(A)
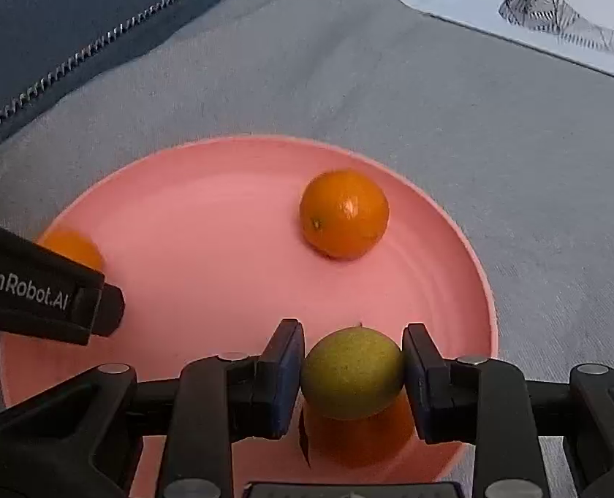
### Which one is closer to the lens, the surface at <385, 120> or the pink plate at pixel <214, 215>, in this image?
pink plate at pixel <214, 215>

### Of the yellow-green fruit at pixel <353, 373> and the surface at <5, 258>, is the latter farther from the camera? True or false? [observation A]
False

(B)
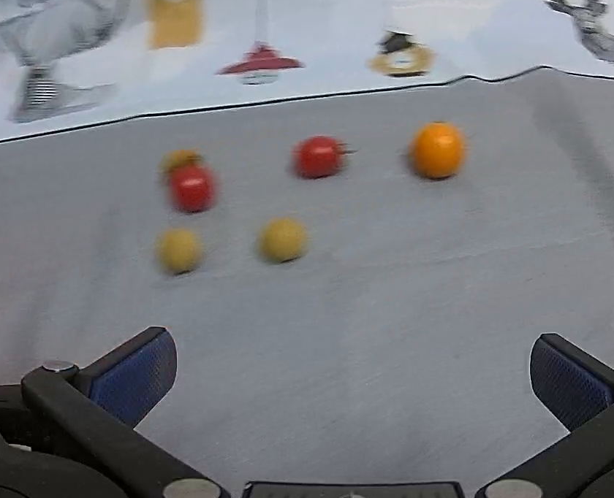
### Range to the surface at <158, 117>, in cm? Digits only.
46.8

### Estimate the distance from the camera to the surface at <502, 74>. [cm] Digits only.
45.0

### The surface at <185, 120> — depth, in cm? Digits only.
45.9

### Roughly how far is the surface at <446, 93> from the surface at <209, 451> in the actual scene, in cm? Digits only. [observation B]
34.1

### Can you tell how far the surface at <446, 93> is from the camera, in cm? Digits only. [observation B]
43.9

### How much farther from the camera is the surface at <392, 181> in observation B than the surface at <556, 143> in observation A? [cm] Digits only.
7.3

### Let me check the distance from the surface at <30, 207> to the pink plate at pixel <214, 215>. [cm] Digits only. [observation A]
10.0

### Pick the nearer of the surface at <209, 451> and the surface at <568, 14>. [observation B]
surface at <209, 451>

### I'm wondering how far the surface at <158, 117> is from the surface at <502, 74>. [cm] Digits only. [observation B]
31.2

